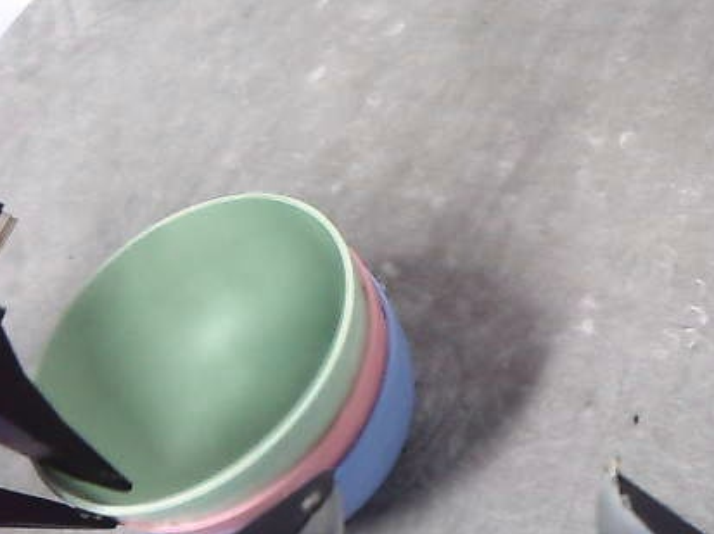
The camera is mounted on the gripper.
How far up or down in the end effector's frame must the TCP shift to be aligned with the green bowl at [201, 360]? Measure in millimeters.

It's 83 millimetres down in the gripper's frame.

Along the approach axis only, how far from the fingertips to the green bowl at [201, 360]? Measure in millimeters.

That'd be 255 millimetres.

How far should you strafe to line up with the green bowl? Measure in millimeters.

Approximately 137 millimetres left.

